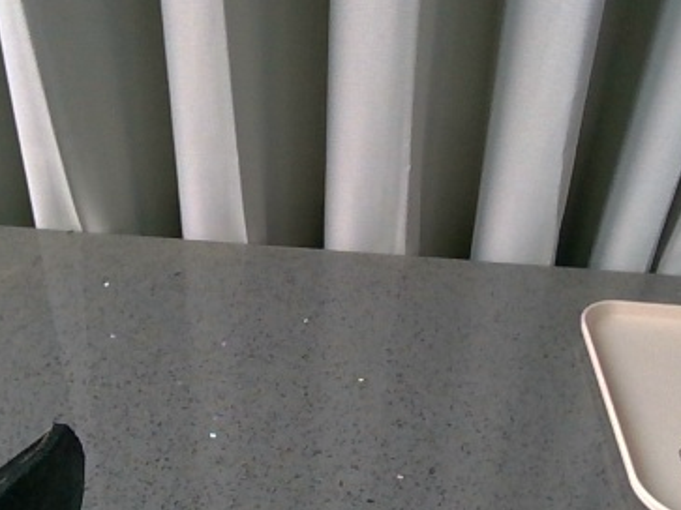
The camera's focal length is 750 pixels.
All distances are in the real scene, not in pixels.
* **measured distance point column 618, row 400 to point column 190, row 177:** 383 mm.
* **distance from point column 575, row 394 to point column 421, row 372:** 103 mm.
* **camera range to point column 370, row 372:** 515 mm.
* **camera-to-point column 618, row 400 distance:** 498 mm.
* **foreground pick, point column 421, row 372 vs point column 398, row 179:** Point column 421, row 372.
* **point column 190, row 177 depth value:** 645 mm.
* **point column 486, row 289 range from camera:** 624 mm.
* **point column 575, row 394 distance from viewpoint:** 502 mm.
